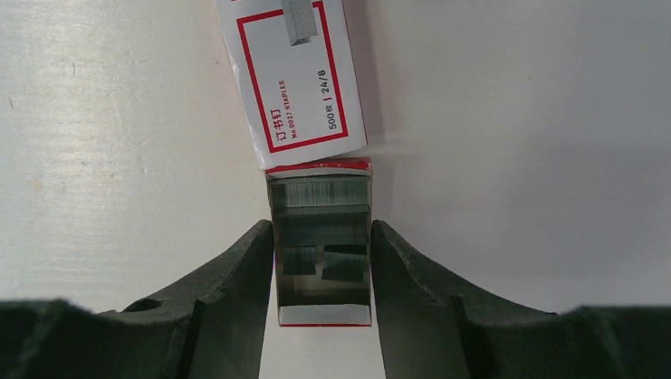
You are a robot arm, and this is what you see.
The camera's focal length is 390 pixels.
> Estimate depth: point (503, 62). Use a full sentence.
Seen from the camera, point (503, 62) lies at a depth of 0.139 m.
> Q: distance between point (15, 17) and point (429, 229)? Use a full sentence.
The vector from point (15, 17) to point (429, 229) has a length of 0.165 m.
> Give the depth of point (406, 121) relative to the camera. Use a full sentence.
Point (406, 121) sits 0.144 m from the camera.
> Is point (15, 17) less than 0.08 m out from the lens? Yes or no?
No
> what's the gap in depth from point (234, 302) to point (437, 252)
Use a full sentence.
Taking point (234, 302) as the reference, point (437, 252) is farther away by 0.086 m.
